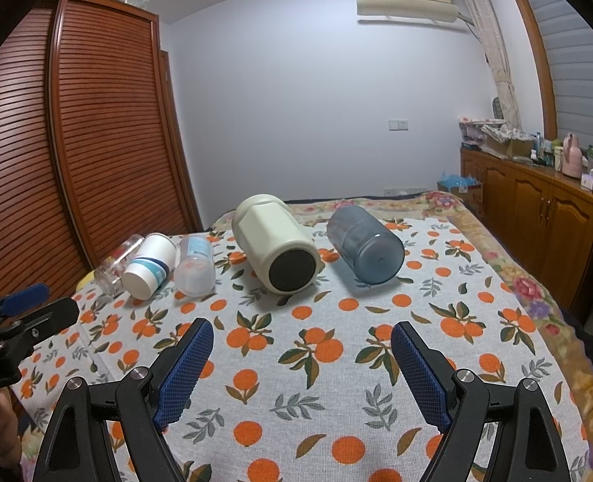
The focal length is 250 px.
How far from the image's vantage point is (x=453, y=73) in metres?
1.525

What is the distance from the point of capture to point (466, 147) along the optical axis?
5.628ft

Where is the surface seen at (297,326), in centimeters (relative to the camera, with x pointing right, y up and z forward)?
(0.1, -8.1, 23.2)

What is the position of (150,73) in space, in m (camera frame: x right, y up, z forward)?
(-0.777, 0.903, 0.966)

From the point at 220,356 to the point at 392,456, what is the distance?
166mm

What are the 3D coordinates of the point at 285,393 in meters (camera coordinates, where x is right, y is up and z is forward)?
(-0.009, -0.113, 0.166)

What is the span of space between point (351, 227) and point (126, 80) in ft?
4.106

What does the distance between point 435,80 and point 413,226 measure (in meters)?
2.060

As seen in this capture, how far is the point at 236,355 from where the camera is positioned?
0.207 m

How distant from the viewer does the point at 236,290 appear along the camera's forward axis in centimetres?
30.3

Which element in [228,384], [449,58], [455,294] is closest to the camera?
[228,384]

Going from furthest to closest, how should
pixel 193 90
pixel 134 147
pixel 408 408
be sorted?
pixel 193 90 → pixel 134 147 → pixel 408 408

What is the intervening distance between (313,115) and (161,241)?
1.942 m

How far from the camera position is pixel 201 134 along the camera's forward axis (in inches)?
83.74

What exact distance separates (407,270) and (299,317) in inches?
5.73

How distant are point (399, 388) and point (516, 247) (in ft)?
5.394

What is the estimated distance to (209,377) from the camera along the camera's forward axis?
0.606ft

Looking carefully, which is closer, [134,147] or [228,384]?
[228,384]

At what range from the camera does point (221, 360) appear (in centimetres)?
20.2

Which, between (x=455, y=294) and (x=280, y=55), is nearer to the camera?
(x=455, y=294)

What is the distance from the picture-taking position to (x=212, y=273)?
296mm

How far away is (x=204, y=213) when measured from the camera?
249.2 centimetres
